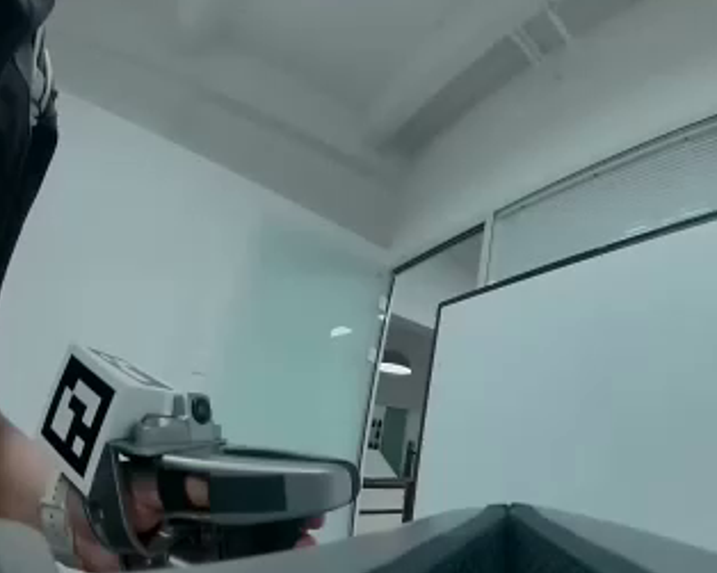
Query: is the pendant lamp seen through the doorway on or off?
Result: on
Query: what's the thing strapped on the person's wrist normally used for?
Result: telling the time
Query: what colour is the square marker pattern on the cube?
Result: The marker pattern is black on white.
Query: What's the distance from my viewpoint to the point at 494,459? Use cm. Digits only.
Result: 69
